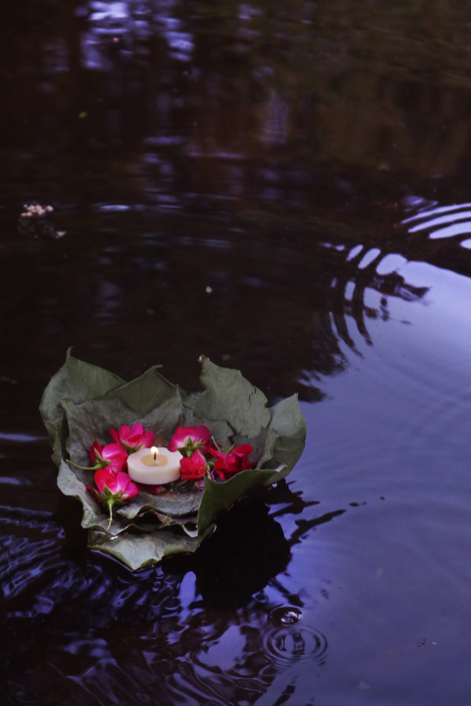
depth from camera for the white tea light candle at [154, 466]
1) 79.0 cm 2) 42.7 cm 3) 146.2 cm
1)
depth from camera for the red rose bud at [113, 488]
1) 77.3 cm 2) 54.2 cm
1)
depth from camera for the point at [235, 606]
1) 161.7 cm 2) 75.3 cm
2)
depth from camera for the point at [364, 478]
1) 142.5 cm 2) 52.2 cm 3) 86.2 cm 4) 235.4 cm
3)
